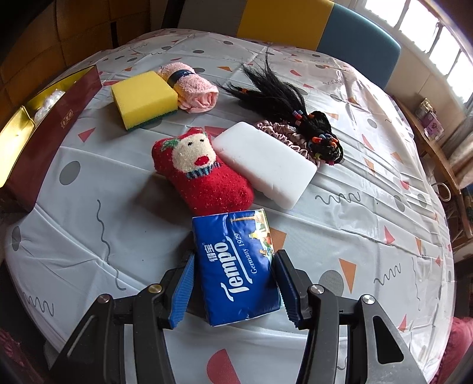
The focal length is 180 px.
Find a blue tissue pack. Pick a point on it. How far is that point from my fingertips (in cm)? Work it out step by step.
Where the fingertips would meet: pixel (236, 256), depth ≈ 12.9 cm
Blue tissue pack: pixel (236, 267), depth ≈ 10.7 cm
Ahead = object depth - fingertip depth = 10.7 - 12.9 = -2.2 cm
Right of the fingertips ≈ 0.0 cm
Down from the fingertips ≈ 0.1 cm
Straight-line distance = √(ahead² + right² + down²) = √((-2.2)² + 0.0² + 0.1²) = 2.2 cm
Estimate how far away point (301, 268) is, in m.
0.140
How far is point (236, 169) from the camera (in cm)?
15.3
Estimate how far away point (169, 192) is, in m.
0.151
